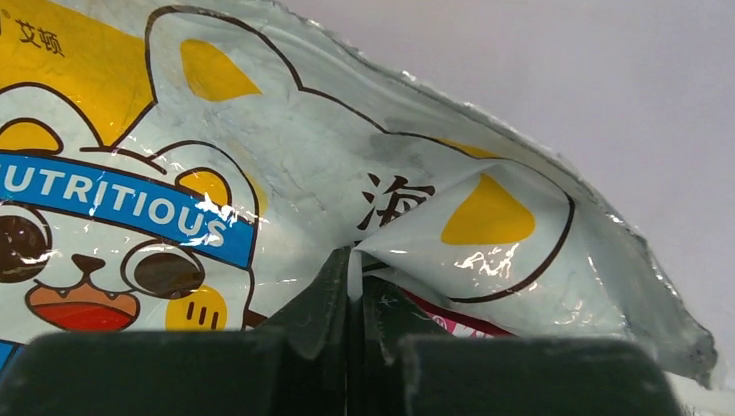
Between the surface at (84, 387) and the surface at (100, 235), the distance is 13.1 cm.
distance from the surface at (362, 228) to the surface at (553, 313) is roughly 6.6 cm
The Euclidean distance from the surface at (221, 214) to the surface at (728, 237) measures 25.5 cm.
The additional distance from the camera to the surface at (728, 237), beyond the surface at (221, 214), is 7.9 cm.
